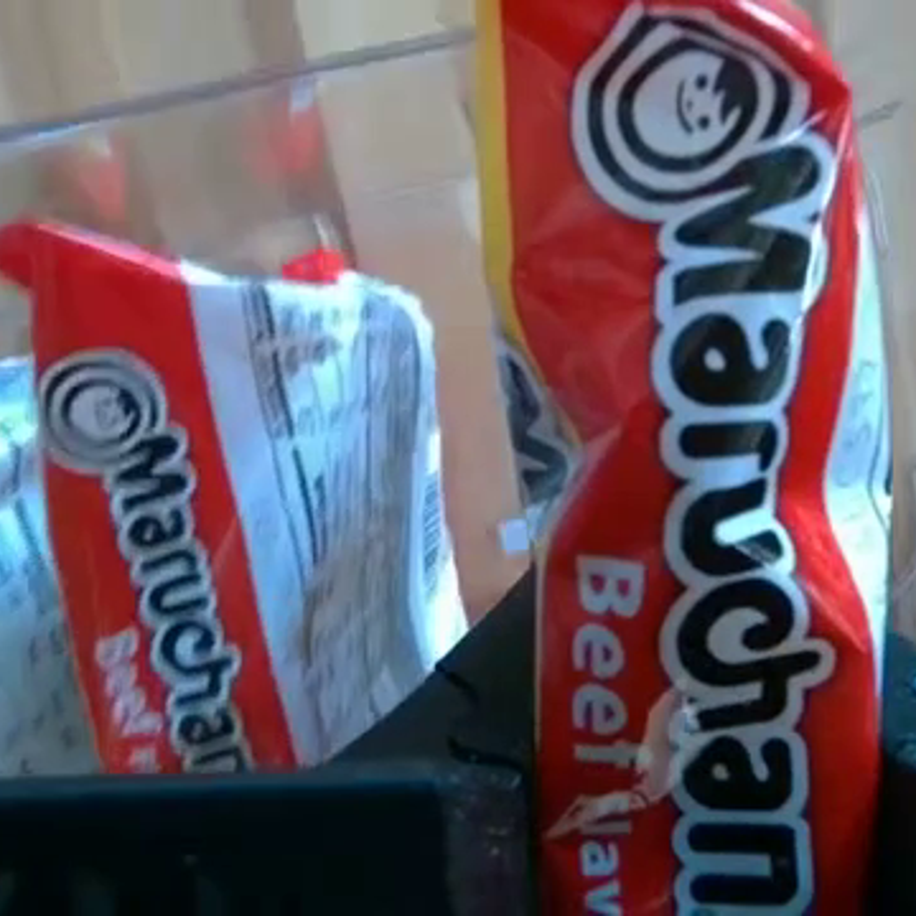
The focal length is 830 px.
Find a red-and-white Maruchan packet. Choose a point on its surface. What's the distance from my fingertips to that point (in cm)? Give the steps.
Where the fingertips would meet: pixel (664, 598), depth: about 10.9 cm
Red-and-white Maruchan packet: pixel (237, 393), depth: about 11.5 cm
Forward = object depth - fingertip depth = 11.5 - 10.9 = 0.6 cm
Right of the fingertips: about -5.9 cm
Down from the fingertips: about -2.8 cm
Total distance = sqrt(forward^2 + right^2 + down^2) = sqrt(0.6^2 + (-5.9)^2 + (-2.8)^2) = 6.6 cm
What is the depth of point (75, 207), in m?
0.197
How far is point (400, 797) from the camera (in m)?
0.036
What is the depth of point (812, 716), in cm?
5.8
